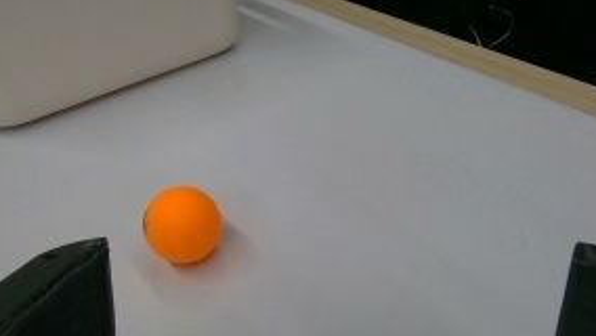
Ignore everything else; how wide is the orange ball?
A. 12.1 cm B. 6.8 cm C. 3.8 cm
-> C
